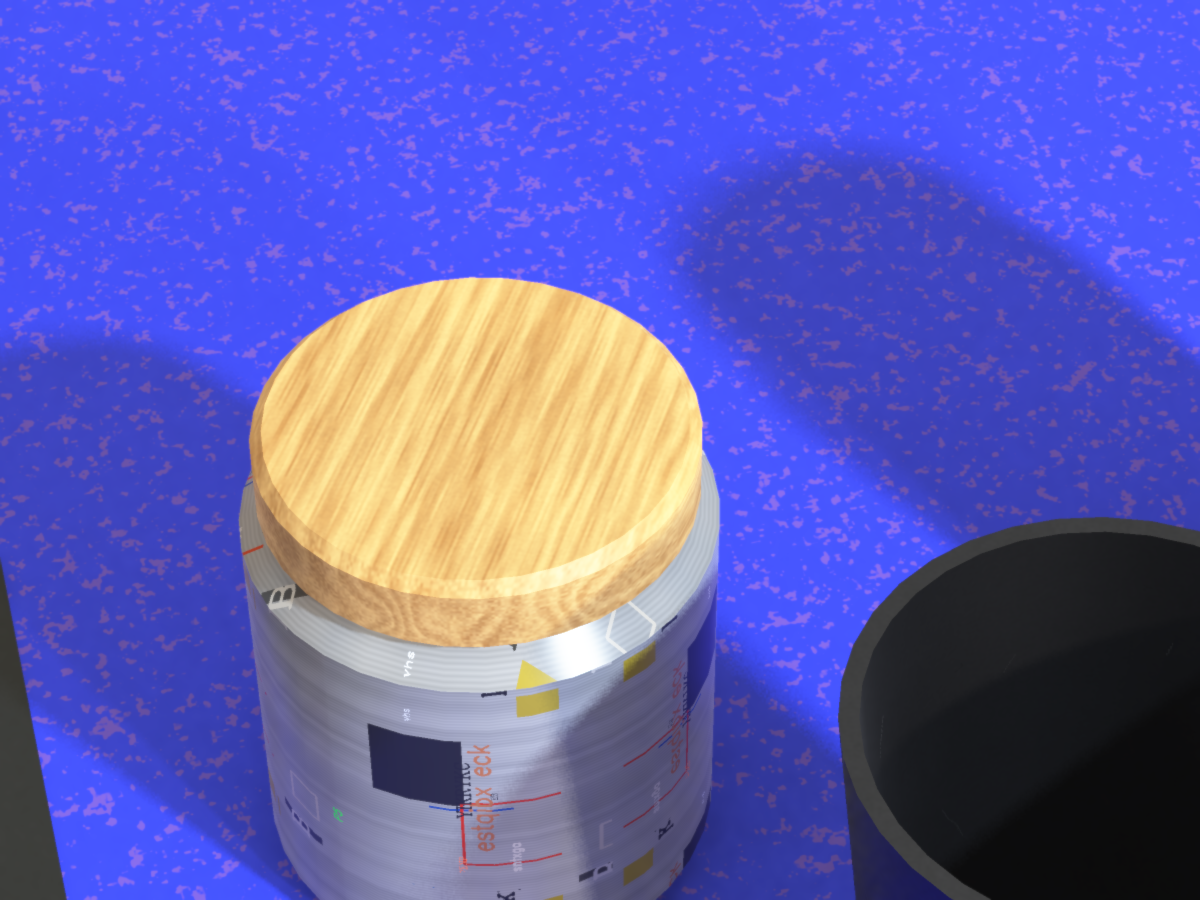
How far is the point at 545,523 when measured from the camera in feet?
1.63

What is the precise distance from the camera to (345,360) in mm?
523

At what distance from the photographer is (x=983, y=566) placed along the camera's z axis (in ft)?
1.56

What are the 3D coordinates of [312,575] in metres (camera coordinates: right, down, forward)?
(-0.044, 0.019, 0.500)

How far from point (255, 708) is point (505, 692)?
10.8cm

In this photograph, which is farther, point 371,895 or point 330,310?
point 330,310

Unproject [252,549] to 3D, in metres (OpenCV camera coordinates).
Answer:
(-0.055, 0.016, 0.519)

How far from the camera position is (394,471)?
505 millimetres

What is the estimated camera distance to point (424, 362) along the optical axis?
52.2 cm

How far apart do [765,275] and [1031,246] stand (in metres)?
0.06

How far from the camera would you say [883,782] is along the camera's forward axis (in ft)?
1.58

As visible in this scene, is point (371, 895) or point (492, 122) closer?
point (371, 895)

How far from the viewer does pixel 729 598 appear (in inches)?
24.21

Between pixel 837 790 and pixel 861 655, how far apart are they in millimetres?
125

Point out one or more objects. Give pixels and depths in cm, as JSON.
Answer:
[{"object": "jar", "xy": [483, 599], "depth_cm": 48.9}]

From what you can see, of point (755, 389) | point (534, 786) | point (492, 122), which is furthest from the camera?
point (492, 122)

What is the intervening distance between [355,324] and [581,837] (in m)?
0.09

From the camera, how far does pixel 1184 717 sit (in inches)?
19.52
